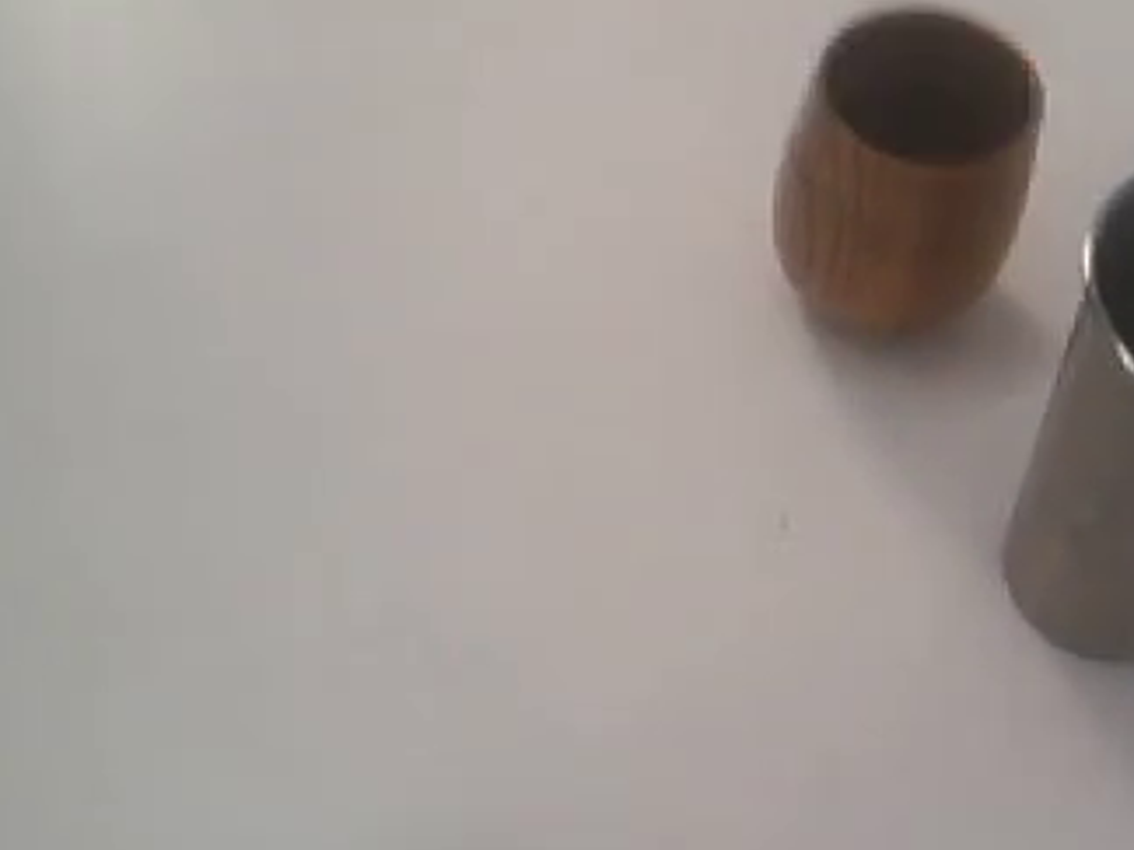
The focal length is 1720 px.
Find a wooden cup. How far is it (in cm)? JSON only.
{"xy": [904, 173], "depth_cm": 48.3}
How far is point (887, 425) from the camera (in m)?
0.538
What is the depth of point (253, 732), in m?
0.473
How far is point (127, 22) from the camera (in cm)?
60.4
